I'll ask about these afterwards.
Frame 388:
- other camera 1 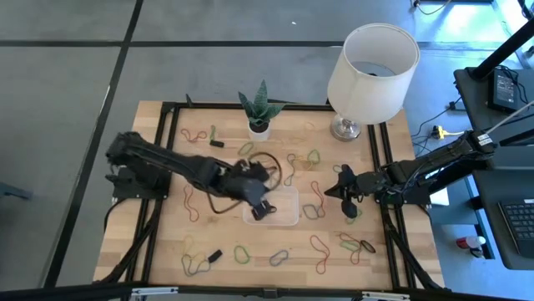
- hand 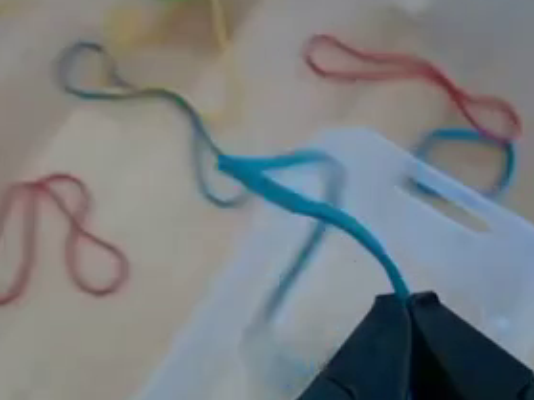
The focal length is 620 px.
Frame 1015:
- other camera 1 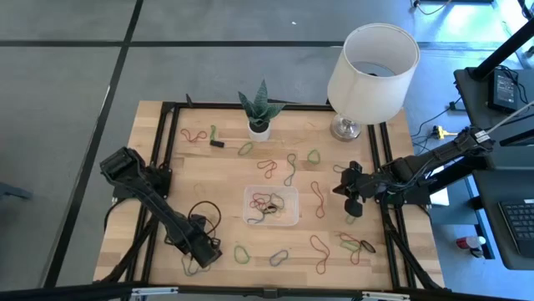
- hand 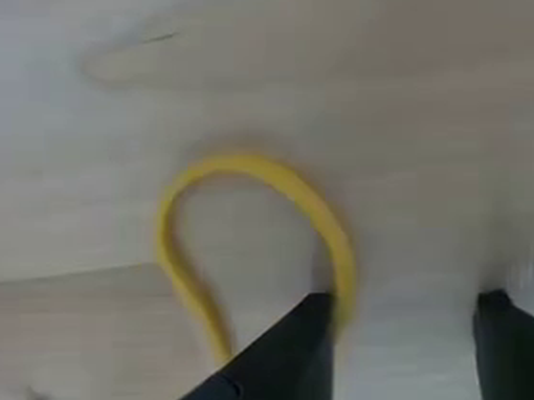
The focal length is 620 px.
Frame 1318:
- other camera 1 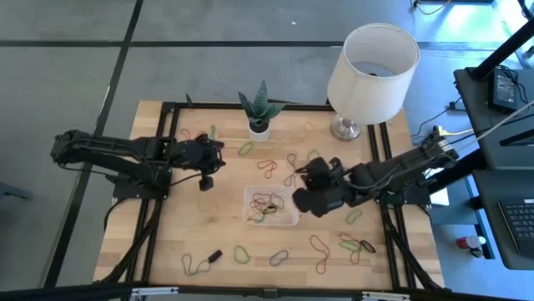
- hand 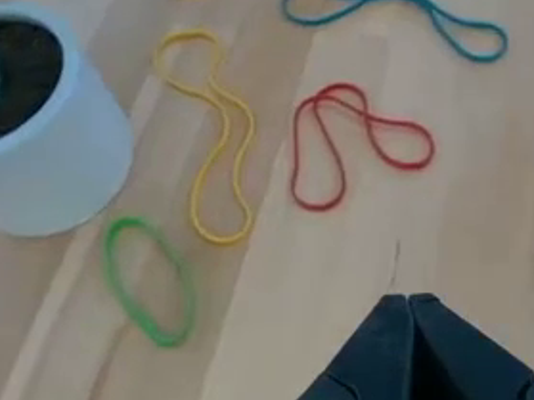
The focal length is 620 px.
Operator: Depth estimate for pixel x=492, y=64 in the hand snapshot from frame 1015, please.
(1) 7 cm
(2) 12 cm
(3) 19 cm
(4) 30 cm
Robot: 1
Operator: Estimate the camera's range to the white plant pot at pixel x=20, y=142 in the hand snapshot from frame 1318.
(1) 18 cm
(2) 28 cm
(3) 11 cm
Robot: 2
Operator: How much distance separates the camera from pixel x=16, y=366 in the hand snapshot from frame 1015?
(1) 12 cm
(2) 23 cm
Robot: 1
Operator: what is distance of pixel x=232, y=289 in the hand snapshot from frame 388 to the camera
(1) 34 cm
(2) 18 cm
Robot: 1
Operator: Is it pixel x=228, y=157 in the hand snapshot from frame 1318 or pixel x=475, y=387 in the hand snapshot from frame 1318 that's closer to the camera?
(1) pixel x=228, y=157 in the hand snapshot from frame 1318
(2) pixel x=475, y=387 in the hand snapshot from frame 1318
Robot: 2
